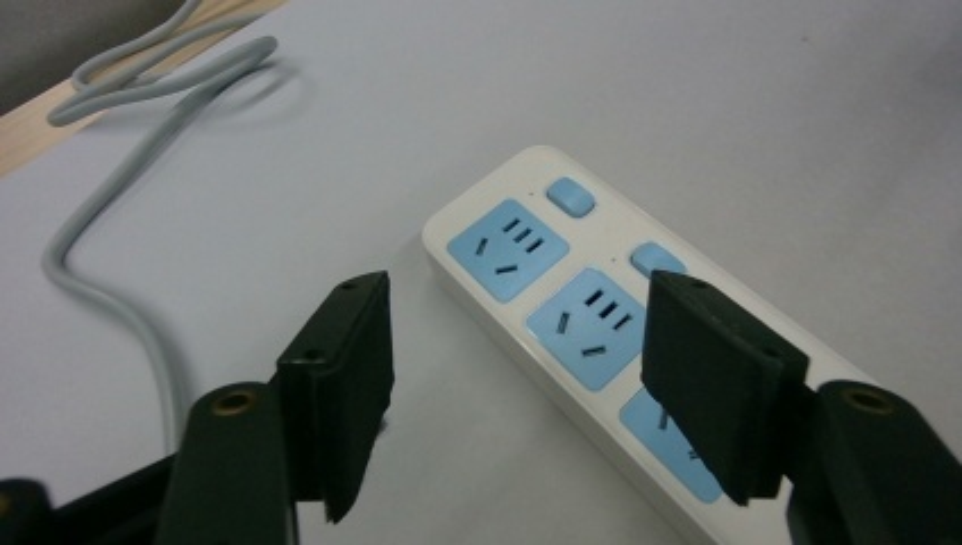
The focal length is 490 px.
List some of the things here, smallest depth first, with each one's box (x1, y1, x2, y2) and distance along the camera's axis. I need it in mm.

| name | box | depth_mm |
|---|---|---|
| white power strip | [422, 148, 871, 545] | 179 |
| gray cable | [43, 0, 277, 452] | 285 |

